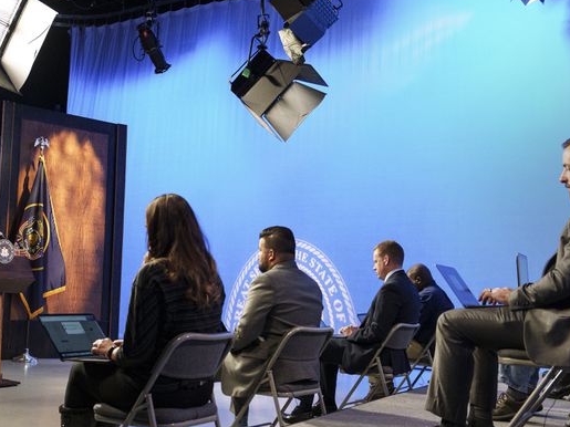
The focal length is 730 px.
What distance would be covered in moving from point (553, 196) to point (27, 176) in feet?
18.6

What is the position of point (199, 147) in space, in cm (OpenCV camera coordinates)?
(-112, -86, 960)

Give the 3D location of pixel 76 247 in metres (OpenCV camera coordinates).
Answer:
(-2.52, 0.41, 8.76)

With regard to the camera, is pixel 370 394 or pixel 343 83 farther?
pixel 343 83

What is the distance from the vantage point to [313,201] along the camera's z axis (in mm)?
8672

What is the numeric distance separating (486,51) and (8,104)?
5.26m

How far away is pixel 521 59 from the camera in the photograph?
7.78 m

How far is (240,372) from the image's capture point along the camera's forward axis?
12.7ft

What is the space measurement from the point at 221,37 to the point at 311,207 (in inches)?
109

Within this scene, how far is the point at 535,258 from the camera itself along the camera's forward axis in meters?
7.50

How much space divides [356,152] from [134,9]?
4307 mm

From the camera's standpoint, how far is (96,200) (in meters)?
9.06

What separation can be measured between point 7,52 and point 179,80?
4043 mm

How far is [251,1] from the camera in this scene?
9679mm

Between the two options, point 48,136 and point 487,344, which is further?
point 48,136

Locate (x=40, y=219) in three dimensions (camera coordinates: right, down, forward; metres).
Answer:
(-2.79, 0.07, 8.22)

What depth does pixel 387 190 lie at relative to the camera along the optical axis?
27.2 ft

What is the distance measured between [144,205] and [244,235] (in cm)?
171

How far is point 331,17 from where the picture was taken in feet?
23.3

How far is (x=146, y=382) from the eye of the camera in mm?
2729

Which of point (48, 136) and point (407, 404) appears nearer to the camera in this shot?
point (407, 404)

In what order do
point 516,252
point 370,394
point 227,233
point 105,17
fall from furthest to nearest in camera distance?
point 105,17, point 227,233, point 516,252, point 370,394

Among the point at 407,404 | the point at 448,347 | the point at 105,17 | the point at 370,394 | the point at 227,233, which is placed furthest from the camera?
the point at 105,17
